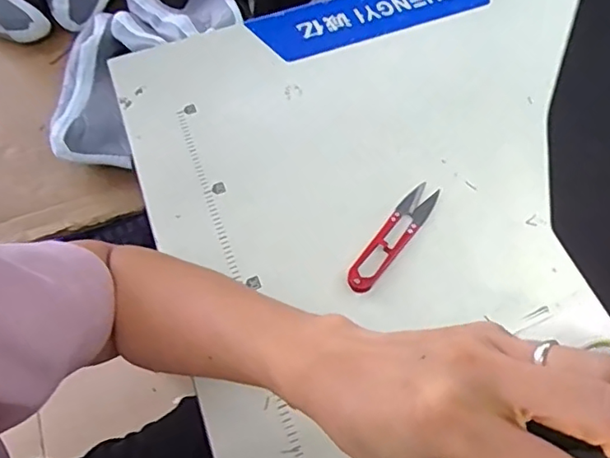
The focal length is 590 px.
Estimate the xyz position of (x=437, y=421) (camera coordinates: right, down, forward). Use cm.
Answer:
(4.3, 6.3, 19.2)

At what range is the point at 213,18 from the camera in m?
0.74

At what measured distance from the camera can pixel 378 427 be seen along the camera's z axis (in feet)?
0.70

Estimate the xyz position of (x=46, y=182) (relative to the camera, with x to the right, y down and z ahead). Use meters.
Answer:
(-0.299, -0.054, 0.677)

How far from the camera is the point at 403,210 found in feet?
1.62

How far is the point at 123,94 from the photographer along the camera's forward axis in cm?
56.3

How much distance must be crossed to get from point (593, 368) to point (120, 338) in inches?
10.86

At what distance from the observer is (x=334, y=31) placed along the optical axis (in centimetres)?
61.2

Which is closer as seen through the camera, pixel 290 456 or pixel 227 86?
pixel 290 456

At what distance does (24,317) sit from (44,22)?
1.968 ft

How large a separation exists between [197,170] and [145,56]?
0.13 metres

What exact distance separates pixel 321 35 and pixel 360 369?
453mm

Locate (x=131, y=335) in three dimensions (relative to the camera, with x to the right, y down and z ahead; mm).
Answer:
(-106, 65, 357)

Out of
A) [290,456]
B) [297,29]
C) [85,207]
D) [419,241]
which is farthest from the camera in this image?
[85,207]

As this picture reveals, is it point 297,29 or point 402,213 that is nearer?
point 402,213

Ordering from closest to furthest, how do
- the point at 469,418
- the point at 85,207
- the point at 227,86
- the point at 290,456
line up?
the point at 469,418 < the point at 290,456 < the point at 227,86 < the point at 85,207

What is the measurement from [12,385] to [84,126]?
1.463 ft

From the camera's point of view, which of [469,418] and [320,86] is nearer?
[469,418]

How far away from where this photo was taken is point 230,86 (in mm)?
555

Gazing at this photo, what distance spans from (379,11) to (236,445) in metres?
0.45

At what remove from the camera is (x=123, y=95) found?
1.851 feet

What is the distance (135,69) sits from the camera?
57.0 cm

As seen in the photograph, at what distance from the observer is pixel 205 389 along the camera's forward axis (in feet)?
1.37
